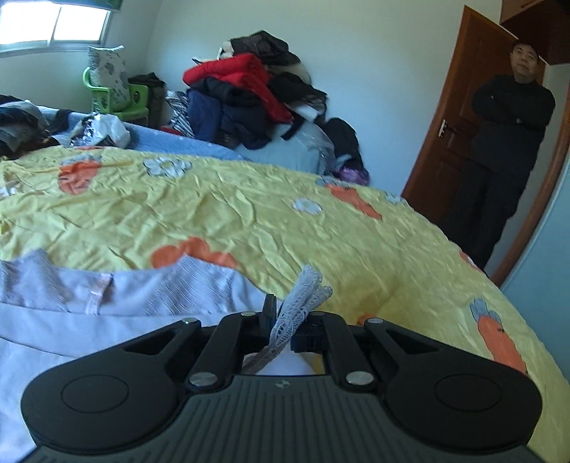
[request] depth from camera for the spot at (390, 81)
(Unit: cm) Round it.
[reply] Around 158 cm.
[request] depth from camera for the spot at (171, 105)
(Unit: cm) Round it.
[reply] 126 cm from the camera.
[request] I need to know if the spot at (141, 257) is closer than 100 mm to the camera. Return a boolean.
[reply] false
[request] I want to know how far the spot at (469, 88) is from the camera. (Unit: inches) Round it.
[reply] It's roughly 56 in from the lens.
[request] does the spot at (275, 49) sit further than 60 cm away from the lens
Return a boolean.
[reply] true
